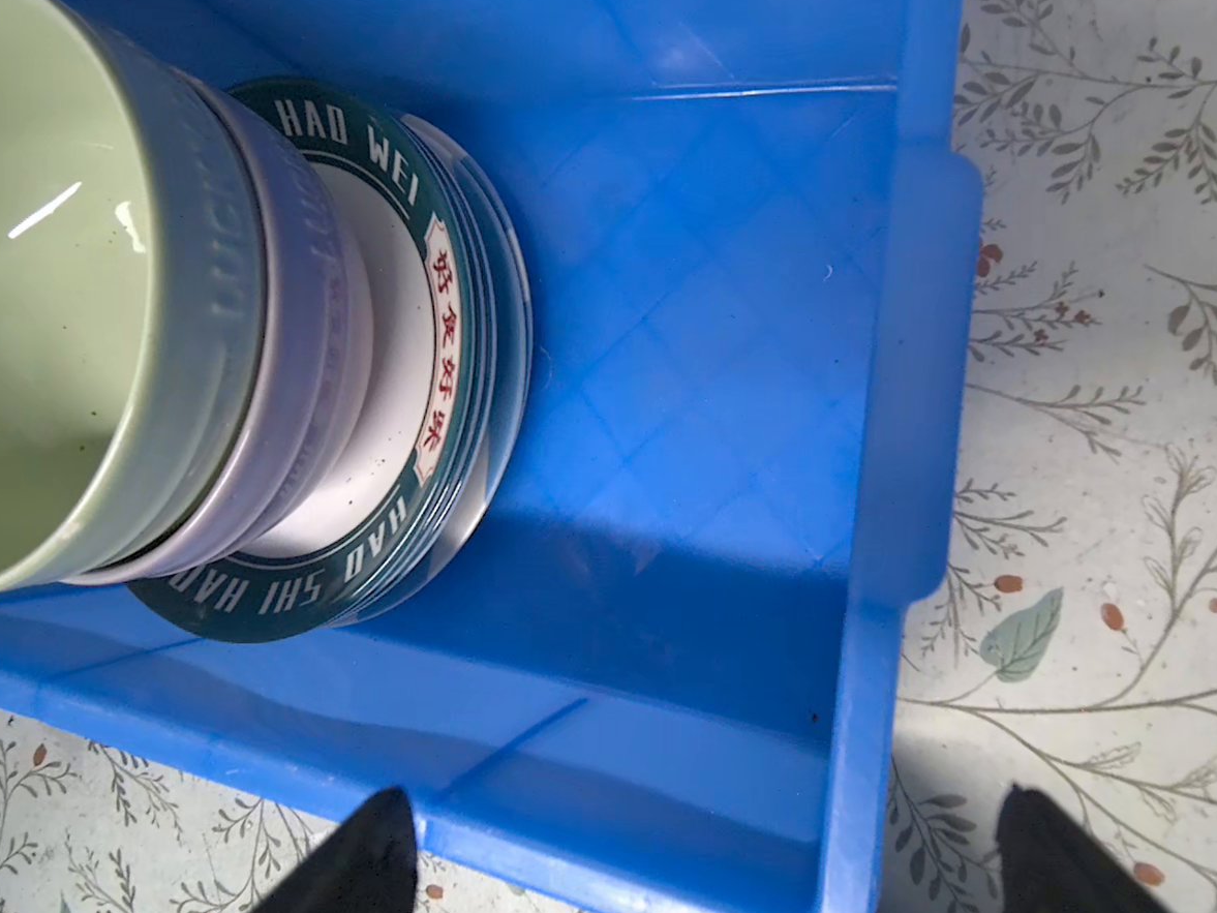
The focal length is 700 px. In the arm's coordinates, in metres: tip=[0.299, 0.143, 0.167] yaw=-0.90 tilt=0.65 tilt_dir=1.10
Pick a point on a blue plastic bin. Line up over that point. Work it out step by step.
Blue plastic bin: pixel (668, 19)
Where the gripper would land: (837, 642)
Error right in the picture ≈ -0.043 m
Error up in the picture ≈ 0.190 m
Picture right, in the arm's axes = (cos(yaw), sin(yaw)) = (cos(-0.90), sin(-0.90)) = (0.622, -0.783)
Picture up, in the arm's axes = (-sin(yaw), cos(yaw)) = (0.783, 0.622)
Move = error right * picture right + error up * picture up = -0.043 * (0.622, -0.783) + 0.190 * (0.783, 0.622) = (0.122, 0.152) m
Target = tip + move = (0.299, 0.143) + (0.122, 0.152) = (0.421, 0.295) m
Length of the move = sqrt(0.122^2 + 0.152^2) = 0.195 m
Lined up to begin with (within 0.02 m)? 0.195 >= 0.02, so no
